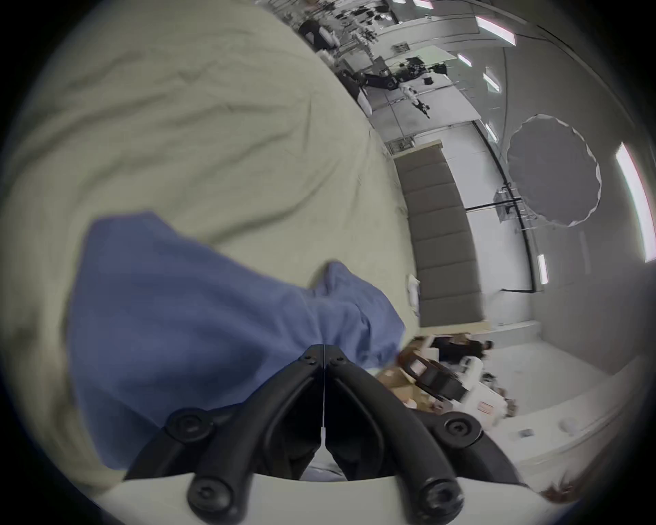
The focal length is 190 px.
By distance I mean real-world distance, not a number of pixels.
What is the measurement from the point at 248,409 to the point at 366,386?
0.05m

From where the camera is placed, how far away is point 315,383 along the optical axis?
78mm

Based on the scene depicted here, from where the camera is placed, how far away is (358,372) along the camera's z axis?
0.08 metres

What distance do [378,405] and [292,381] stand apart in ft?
0.12

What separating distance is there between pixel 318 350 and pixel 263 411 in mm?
48

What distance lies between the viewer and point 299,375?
2.92 inches

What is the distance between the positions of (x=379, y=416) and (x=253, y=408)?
44mm

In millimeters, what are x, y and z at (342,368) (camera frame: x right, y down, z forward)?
(6, 47, 78)

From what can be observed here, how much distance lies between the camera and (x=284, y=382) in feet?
0.22

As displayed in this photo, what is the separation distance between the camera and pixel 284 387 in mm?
65

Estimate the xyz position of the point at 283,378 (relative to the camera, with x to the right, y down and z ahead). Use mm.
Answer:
(-19, 48, 71)

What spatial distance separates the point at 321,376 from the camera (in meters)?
0.08

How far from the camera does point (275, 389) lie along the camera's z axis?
0.06 meters

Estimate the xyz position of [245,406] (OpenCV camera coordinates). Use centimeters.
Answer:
(-3.0, 5.2, 5.4)

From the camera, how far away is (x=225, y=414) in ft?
0.17

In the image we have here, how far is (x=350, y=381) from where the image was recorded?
0.07 meters
